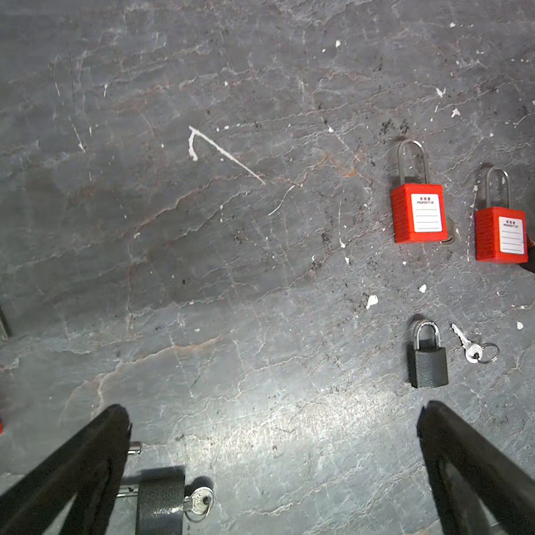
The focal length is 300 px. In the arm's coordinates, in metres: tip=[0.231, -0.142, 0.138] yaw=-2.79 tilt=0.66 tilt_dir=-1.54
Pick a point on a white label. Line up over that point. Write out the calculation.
White label: at (425, 201)
Spot straight below the gripper: (228, 357)
Error right in the picture ≈ 0.159 m
Error up in the picture ≈ 0.115 m
Picture right, in the arm's axes = (cos(yaw), sin(yaw)) = (cos(-2.79), sin(-2.79)) = (-0.939, -0.344)
Picture up, in the arm's axes = (-sin(yaw), cos(yaw)) = (0.344, -0.939)
Move = error right × picture right + error up × picture up = 0.159 × (-0.939, -0.344) + 0.115 × (0.344, -0.939) = (-0.110, -0.163) m
Target = tip + move = (0.231, -0.142) + (-0.110, -0.163) = (0.121, -0.305) m
Distance to move = √((-0.110)² + (-0.163)²) = 0.197 m
Lined up before the move (within 0.02 m)? 0.197 ≥ 0.02, so no
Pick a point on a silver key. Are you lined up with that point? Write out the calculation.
Silver key: at (473, 348)
Spot straight below the gripper: (228, 357)
Error right in the picture ≈ 0.217 m
Error up in the picture ≈ -0.001 m
Picture right, in the arm's axes = (cos(yaw), sin(yaw)) = (cos(-2.79), sin(-2.79)) = (-0.939, -0.344)
Picture up, in the arm's axes = (-sin(yaw), cos(yaw)) = (0.344, -0.939)
Move = error right × picture right + error up × picture up = 0.217 × (-0.939, -0.344) + (-0.001) × (0.344, -0.939) = (-0.204, -0.074) m
Target = tip + move = (0.231, -0.142) + (-0.204, -0.074) = (0.027, -0.216) m
Distance to move = √((-0.204)² + (-0.074)²) = 0.217 m
Lined up (within 0.02 m)? 0.217 ≥ 0.02, so no
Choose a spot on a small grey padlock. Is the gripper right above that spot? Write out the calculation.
Small grey padlock: at (429, 361)
Spot straight below the gripper: (228, 357)
Error right in the picture ≈ 0.161 m
Error up in the picture ≈ -0.008 m
Picture right, in the arm's axes = (cos(yaw), sin(yaw)) = (cos(-2.79), sin(-2.79)) = (-0.939, -0.344)
Picture up, in the arm's axes = (-sin(yaw), cos(yaw)) = (0.344, -0.939)
Move = error right × picture right + error up × picture up = 0.161 × (-0.939, -0.344) + (-0.008) × (0.344, -0.939) = (-0.154, -0.048) m
Target = tip + move = (0.231, -0.142) + (-0.154, -0.048) = (0.077, -0.190) m
Distance to move = √((-0.154)² + (-0.048)²) = 0.161 m
Lined up (within 0.02 m)? 0.161 ≥ 0.02, so no
